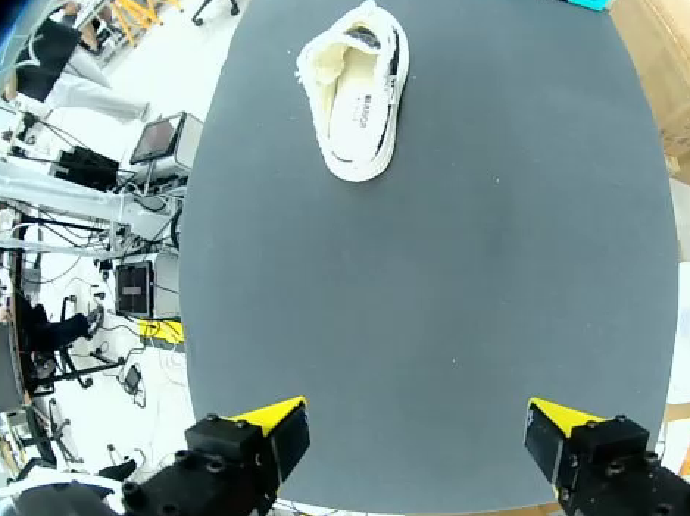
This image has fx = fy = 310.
The camera sees the spot at pixel x=523, y=30 at a depth of 316 mm.
Taking depth into account, the spot at pixel x=562, y=297 and the spot at pixel x=498, y=384 are 123 mm apart.
In the depth comparison of the spot at pixel x=562, y=297 and the spot at pixel x=599, y=500, the closer one is the spot at pixel x=599, y=500.
The spot at pixel x=599, y=500 lies at a distance from the spot at pixel x=405, y=415 of about 303 mm.
The distance from the spot at pixel x=498, y=300 to the spot at pixel x=364, y=504 is 316 mm.
The spot at pixel x=405, y=415 lies at roughly 309 mm from the camera.
Looking through the camera, the spot at pixel x=498, y=300 is about 296 mm away.
